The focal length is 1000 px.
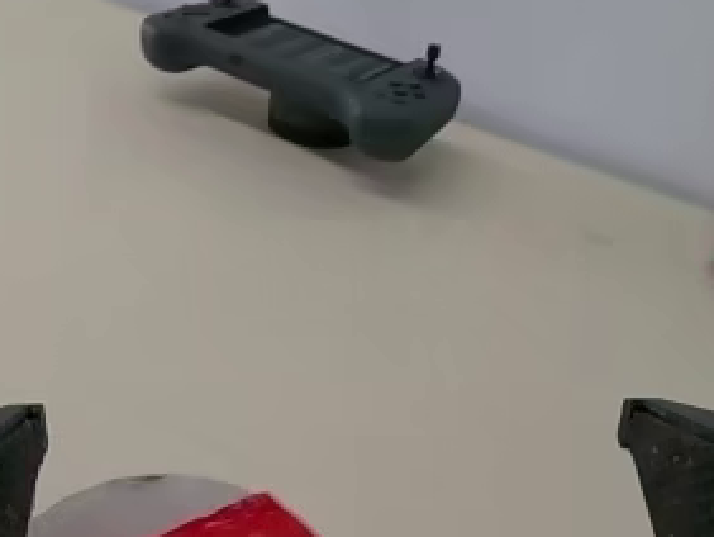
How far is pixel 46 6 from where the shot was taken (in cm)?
78.5

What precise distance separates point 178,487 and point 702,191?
0.60 metres

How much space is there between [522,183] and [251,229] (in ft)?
0.63

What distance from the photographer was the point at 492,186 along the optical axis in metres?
0.63

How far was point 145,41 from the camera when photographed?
0.63m

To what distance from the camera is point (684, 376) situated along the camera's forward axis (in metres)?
0.49

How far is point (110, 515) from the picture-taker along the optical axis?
0.338 feet

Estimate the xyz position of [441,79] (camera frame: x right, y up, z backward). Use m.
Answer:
(0.048, 0.110, -0.607)

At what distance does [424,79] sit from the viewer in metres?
0.60

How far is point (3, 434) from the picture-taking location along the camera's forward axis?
0.08 metres

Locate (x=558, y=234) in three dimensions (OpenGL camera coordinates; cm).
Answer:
(11.3, 1.8, -59.0)

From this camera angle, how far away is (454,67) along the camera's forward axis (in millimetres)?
703

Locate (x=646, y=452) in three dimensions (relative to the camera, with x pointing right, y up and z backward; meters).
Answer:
(0.029, -0.019, -0.104)

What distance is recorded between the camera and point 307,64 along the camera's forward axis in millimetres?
609
